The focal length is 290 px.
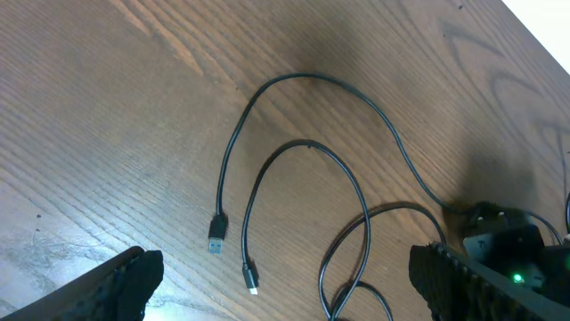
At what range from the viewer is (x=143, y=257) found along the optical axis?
8.9 cm

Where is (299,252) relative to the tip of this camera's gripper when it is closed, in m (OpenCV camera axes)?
(0.014, 0.065, 0.215)

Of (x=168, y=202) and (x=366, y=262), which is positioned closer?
(x=168, y=202)

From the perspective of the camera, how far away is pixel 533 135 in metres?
0.41

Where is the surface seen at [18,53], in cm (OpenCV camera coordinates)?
(-23.0, -9.2, 24.5)

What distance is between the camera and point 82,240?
0.834 ft

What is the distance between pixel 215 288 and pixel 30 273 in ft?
0.51

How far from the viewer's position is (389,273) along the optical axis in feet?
1.11

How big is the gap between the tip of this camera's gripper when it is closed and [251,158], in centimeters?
20.9

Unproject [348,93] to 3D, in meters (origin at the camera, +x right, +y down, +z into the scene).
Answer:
(0.070, -0.078, 0.332)

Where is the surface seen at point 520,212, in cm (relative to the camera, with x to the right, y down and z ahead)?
(23.6, 5.2, 29.0)

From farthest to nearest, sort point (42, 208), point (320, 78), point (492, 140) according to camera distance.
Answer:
point (492, 140), point (320, 78), point (42, 208)

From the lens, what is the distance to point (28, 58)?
0.25 meters

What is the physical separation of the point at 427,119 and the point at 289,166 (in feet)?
0.62

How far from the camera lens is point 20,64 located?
0.806 feet

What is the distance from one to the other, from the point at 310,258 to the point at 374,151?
5.59 inches

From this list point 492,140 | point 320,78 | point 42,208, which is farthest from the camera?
point 492,140

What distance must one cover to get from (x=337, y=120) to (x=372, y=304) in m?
0.21

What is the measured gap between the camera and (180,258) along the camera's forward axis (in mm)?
276

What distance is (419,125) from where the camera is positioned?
14.08 inches

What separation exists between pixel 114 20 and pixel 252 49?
0.428 ft

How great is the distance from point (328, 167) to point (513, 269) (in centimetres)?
19.4

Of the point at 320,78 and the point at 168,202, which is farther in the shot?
the point at 320,78

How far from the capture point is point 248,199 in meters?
0.30

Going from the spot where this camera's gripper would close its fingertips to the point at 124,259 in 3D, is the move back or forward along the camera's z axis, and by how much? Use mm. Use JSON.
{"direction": "back", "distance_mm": 17}

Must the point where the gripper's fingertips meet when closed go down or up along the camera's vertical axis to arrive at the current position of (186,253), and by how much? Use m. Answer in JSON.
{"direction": "down", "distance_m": 0.056}

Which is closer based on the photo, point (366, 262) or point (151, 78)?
point (151, 78)
